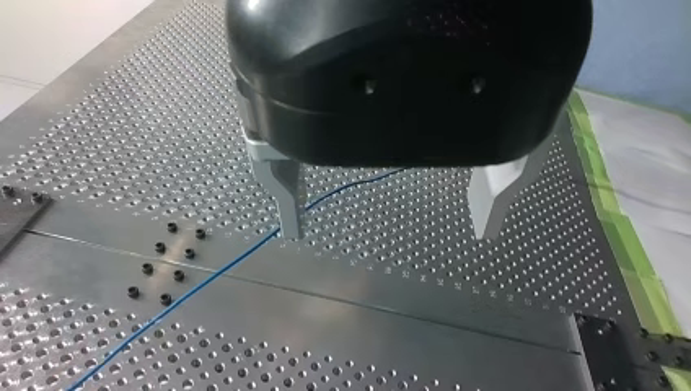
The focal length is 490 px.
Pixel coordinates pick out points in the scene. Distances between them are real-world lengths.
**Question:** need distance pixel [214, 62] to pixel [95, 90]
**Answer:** Roughly 0.196 m.

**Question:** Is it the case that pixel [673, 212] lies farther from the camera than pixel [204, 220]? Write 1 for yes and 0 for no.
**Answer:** 1

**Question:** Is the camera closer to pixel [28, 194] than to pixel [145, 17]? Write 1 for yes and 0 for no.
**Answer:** 1

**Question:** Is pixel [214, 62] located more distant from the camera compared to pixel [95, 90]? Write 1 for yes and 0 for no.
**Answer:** 1

